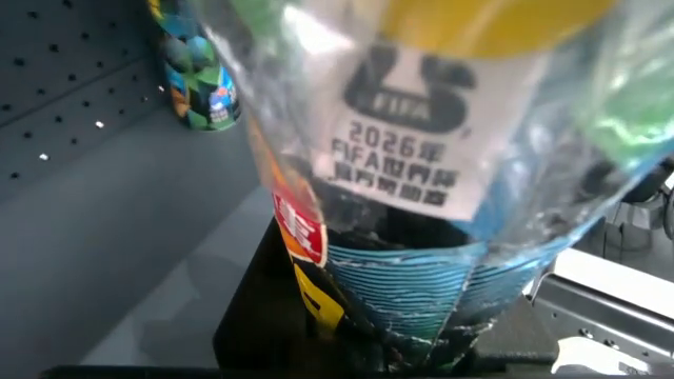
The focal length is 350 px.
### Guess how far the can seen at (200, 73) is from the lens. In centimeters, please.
29.7

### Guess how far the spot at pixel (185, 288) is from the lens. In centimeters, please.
24.1

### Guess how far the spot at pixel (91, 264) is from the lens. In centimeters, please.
24.6

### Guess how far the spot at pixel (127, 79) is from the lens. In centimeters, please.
31.7

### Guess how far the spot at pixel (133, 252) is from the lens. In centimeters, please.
25.6

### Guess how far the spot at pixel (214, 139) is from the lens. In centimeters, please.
34.8

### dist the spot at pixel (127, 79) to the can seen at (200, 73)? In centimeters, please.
7.9

